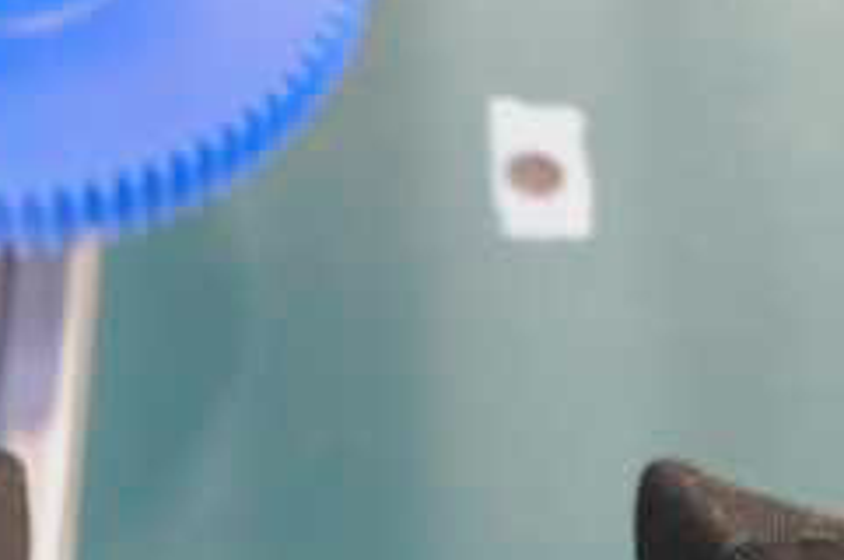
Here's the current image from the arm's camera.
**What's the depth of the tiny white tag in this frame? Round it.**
Approximately 17 inches

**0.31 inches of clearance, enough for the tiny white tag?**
No

